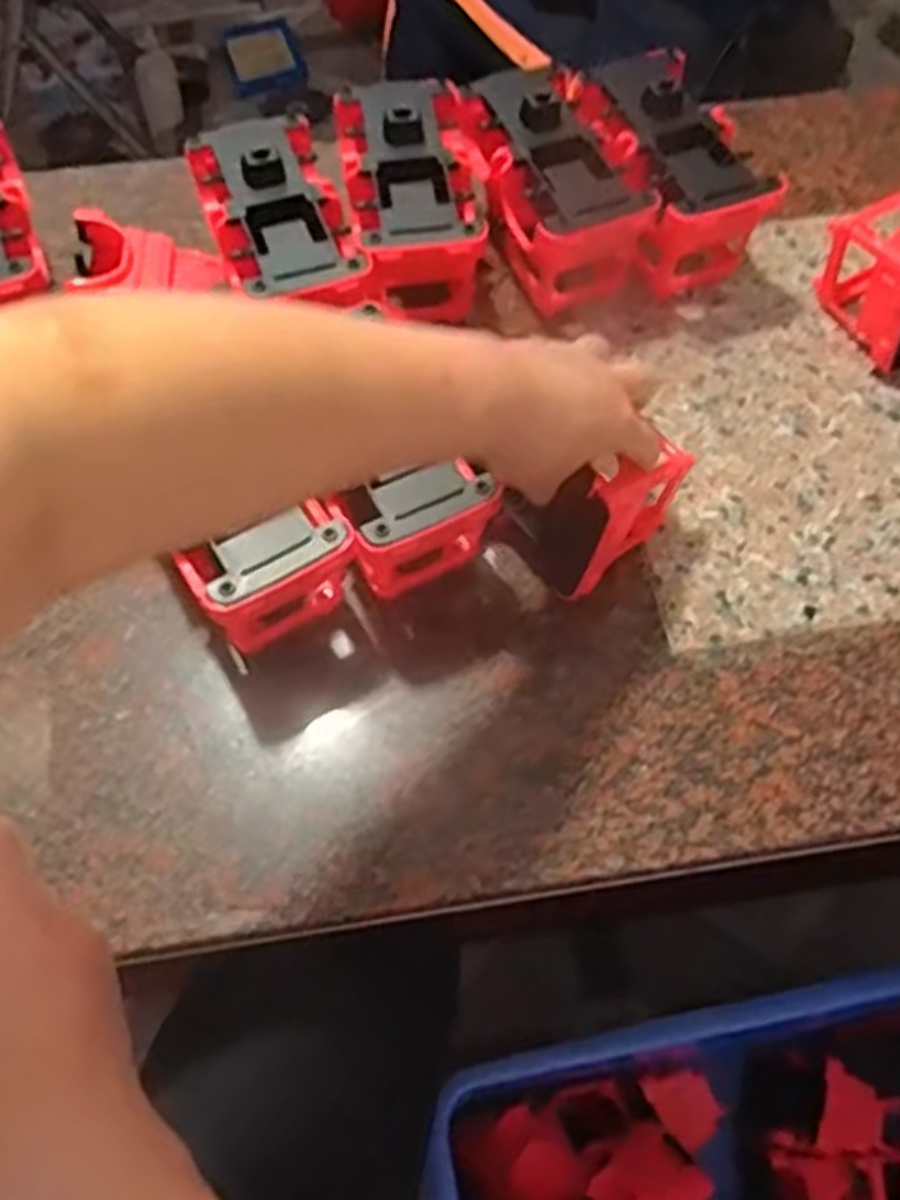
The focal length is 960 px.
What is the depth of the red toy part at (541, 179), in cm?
63.4
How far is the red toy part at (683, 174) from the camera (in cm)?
65.0
